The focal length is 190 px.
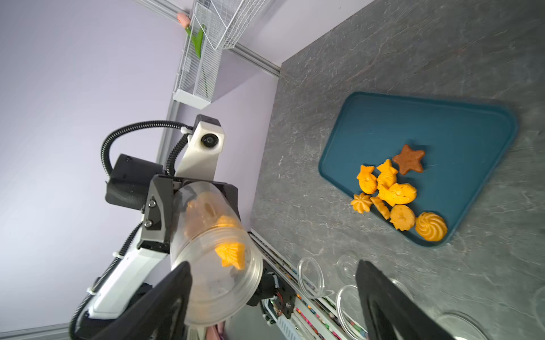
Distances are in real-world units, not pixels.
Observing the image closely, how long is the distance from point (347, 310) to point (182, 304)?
43.2 centimetres

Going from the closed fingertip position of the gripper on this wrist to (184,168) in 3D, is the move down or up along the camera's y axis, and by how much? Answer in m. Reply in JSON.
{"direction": "up", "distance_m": 0.047}

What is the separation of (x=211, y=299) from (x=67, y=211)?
2.346 ft

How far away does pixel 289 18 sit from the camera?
1.990ft

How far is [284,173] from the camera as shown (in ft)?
2.232

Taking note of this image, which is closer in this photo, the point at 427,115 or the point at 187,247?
the point at 187,247

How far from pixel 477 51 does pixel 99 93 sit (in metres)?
0.912

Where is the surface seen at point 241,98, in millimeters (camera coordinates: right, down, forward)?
(-140, -264, 811)

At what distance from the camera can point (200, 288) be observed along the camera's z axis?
0.128m

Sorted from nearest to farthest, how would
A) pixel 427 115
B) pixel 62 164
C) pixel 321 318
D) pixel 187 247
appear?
pixel 187 247, pixel 427 115, pixel 321 318, pixel 62 164

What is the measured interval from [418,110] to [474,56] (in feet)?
0.323

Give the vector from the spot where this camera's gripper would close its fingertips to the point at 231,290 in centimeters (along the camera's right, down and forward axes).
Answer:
(-3.2, 3.3, 4.2)

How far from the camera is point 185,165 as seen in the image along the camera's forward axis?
0.805 feet

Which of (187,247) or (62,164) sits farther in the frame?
(62,164)

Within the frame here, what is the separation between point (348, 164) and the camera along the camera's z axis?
1.517 feet

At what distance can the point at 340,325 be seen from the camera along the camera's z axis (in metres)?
0.422

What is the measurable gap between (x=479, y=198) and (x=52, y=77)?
0.994 m

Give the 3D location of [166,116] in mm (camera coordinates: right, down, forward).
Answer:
(-383, -161, 679)

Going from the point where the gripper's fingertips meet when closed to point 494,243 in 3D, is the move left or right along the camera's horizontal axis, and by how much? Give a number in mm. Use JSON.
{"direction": "right", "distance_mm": 290}

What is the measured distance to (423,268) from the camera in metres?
0.308

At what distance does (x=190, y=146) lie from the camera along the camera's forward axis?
0.778 ft

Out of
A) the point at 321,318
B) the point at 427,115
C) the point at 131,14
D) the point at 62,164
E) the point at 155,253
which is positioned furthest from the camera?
the point at 131,14

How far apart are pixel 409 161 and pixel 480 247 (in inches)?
5.62

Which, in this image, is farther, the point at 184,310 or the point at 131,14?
the point at 131,14

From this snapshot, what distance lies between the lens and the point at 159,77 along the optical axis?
26.31 inches

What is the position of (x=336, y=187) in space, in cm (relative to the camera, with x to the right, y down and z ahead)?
(15.7, 5.2, 48.2)

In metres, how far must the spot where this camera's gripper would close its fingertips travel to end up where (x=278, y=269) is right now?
0.586
